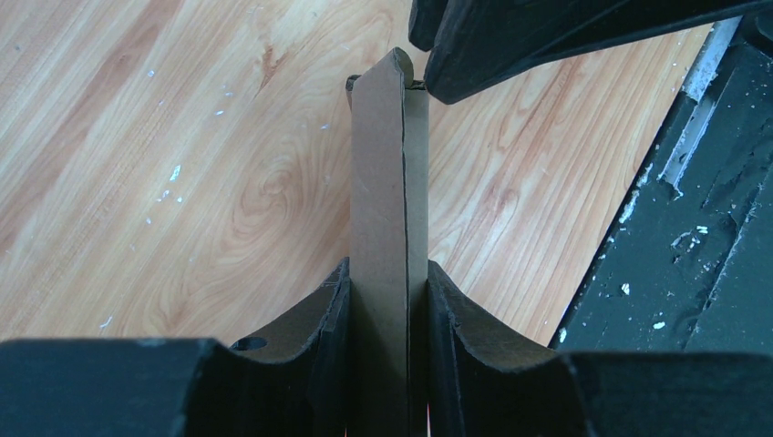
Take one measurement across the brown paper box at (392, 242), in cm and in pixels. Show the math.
Real size: about 2.3 cm
Edges: (351, 242), (427, 242)
Apparent size = 427 - 351 = 76 px
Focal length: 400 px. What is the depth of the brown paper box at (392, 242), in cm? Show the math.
Depth = focal length * real size / apparent size = 400 * 2.3 / 76 = 12.1 cm
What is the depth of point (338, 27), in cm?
21.1
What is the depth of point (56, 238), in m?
0.189
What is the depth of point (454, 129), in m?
0.212
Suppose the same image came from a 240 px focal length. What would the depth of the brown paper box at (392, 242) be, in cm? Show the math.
Depth = focal length * real size / apparent size = 240 * 2.3 / 76 = 7.3 cm
